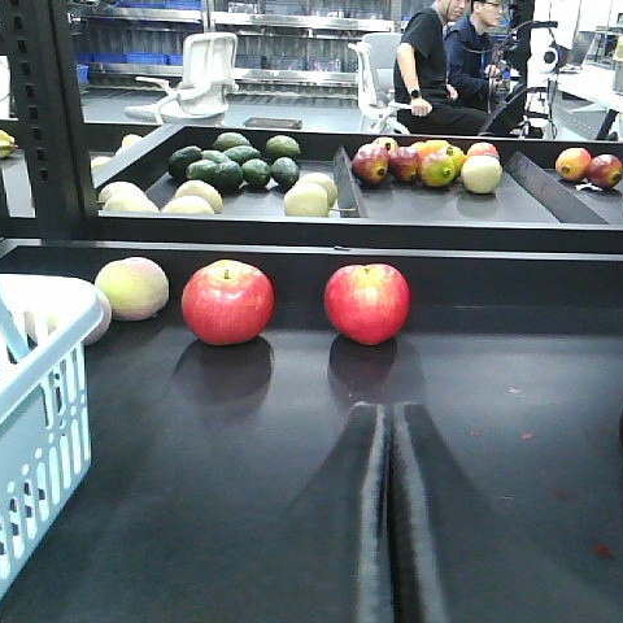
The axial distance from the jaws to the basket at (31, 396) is 10.0 in.
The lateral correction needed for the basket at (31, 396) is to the left.
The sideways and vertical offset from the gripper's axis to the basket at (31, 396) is 8.6 in to the left and 5.3 in down.
